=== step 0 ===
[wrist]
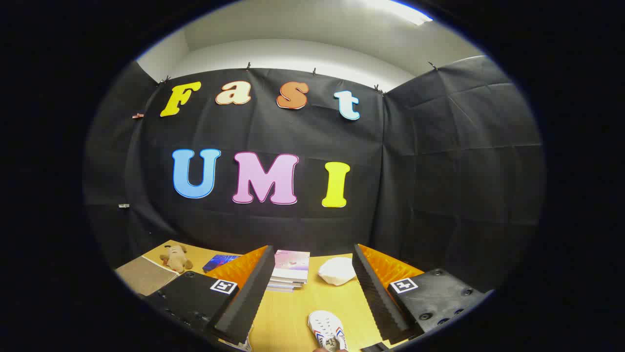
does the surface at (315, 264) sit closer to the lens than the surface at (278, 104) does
yes

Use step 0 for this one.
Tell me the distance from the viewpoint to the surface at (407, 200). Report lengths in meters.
0.862 meters

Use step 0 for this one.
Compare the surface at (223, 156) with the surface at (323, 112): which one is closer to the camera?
the surface at (223, 156)

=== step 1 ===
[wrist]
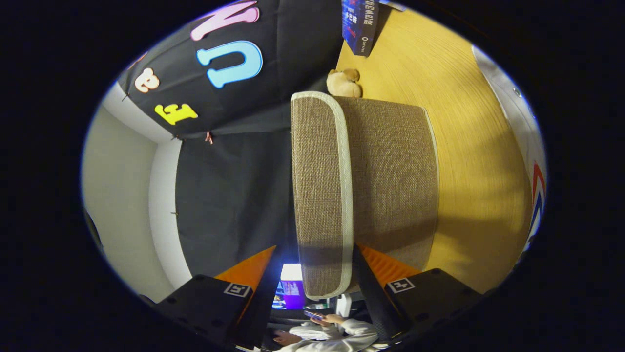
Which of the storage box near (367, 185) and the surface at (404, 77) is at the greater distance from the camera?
the surface at (404, 77)

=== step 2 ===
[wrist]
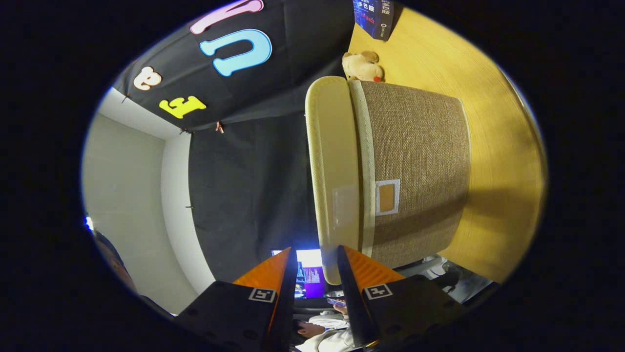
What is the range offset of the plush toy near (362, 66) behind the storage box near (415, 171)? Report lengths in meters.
0.195 meters

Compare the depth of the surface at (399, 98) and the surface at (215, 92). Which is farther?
the surface at (215, 92)

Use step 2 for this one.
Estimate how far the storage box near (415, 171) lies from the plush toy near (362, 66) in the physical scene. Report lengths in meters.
0.408 meters

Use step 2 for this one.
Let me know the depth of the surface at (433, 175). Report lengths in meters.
0.122 meters

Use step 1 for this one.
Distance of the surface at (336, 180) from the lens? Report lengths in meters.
0.125 meters

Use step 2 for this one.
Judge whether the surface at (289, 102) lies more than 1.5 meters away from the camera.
no

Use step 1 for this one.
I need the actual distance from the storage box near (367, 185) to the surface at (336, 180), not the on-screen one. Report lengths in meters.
0.033 meters

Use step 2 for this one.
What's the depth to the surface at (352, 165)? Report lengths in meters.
0.116 meters

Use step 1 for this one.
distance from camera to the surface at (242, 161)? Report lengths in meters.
1.013 meters

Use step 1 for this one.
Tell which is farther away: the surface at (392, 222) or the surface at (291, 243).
the surface at (291, 243)

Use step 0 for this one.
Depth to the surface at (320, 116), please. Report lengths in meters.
0.979 meters

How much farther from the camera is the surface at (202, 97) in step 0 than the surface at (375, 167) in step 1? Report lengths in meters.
0.582 meters

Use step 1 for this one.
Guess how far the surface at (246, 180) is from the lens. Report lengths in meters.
0.989 meters

